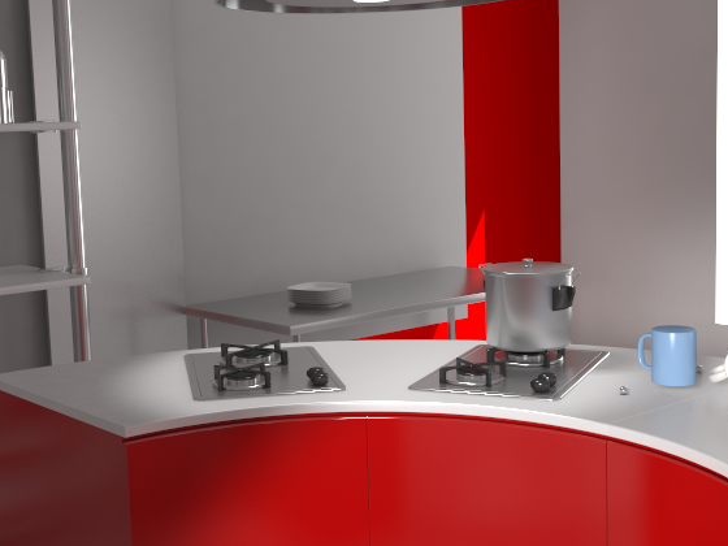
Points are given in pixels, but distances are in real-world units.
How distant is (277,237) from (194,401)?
2.82 metres

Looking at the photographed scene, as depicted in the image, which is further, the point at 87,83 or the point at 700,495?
the point at 87,83

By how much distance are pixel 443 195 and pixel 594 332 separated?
1519 millimetres

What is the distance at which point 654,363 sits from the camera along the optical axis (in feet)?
7.11

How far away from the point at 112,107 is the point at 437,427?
8.56 ft

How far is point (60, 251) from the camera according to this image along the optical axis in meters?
4.25

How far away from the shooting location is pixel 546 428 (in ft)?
6.76

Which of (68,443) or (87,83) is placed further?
(87,83)

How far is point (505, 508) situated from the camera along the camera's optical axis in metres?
2.12

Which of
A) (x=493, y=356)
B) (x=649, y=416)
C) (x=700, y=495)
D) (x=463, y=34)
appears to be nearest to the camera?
(x=700, y=495)

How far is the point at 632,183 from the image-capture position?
6321 millimetres

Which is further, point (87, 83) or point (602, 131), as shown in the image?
point (602, 131)

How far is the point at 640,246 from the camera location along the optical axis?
633 centimetres

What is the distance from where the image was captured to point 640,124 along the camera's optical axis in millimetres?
6243

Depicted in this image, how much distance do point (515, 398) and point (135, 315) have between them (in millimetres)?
2598

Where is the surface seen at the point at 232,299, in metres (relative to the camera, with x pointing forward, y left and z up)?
(4.78, 0.55, -0.11)

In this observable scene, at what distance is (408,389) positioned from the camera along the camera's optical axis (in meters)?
2.25

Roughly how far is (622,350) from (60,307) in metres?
2.40

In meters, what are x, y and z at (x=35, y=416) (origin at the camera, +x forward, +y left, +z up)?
(2.31, 0.66, -0.29)

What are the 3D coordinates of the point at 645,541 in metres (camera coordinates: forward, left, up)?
(1.93, -0.46, -0.44)

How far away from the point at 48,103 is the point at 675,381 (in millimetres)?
2780

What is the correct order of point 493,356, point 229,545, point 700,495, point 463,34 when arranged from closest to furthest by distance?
point 700,495 < point 229,545 < point 493,356 < point 463,34

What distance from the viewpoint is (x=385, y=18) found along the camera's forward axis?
5305 mm
